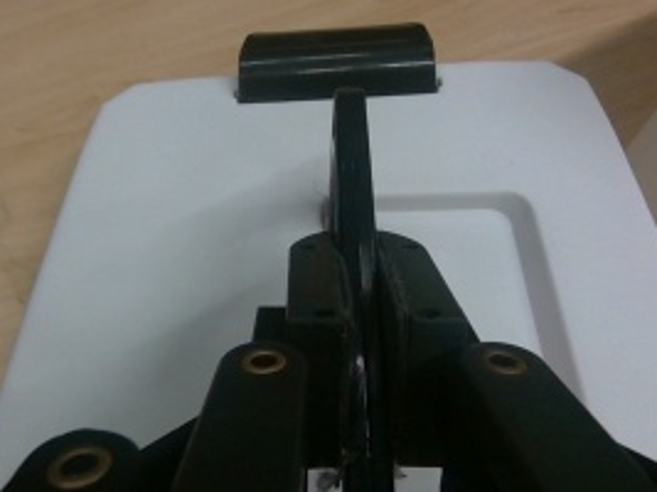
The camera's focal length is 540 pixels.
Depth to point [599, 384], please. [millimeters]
About 123 millimeters from the camera.
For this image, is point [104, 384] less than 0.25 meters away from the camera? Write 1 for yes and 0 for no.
1
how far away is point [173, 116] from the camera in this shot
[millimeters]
192 millimeters from the camera.
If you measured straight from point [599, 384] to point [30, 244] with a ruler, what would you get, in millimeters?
It comes to 187 millimeters.
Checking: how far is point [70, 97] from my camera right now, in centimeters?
Maybe 23.4 centimeters.
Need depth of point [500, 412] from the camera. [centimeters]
Maybe 6.3 centimeters.
